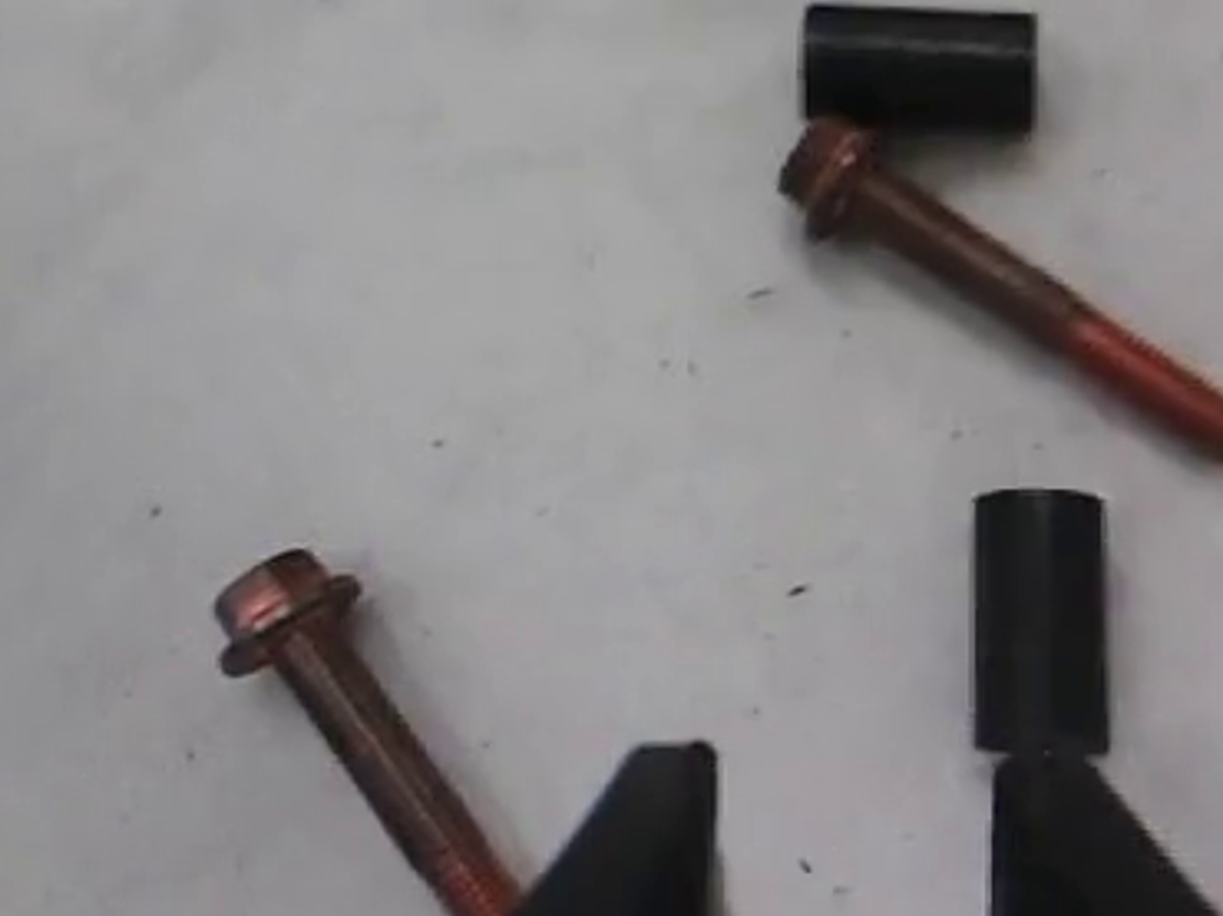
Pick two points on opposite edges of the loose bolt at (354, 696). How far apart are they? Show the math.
Actual size ~ 5.3 cm
Edges: (245, 574), (514, 874)
Size in pixels = sqrt((514 - 245)**2 + (874 - 574)**2) = 403 px
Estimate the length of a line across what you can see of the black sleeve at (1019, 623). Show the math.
Actual size ~ 1.7 cm
Edges: (973, 623), (1105, 623)
Size in pixels = 1105 - 973 = 132 px
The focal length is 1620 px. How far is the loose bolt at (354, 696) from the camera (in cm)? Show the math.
Depth = focal length * actual size / size in pixels = 1620 * 5.3 / 403 = 21.3 cm
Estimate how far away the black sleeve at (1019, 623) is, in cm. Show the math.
Depth = focal length * actual size / size in pixels = 1620 * 1.7 / 132 = 20.9 cm
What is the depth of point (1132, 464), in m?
0.223
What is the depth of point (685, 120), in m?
0.239
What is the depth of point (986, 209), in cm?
23.3
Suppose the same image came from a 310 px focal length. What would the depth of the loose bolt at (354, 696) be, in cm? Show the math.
Depth = focal length * actual size / size in pixels = 310 * 5.3 / 403 = 4.1 cm
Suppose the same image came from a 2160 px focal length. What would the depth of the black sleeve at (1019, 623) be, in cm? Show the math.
Depth = focal length * actual size / size in pixels = 2160 * 1.7 / 132 = 27.8 cm
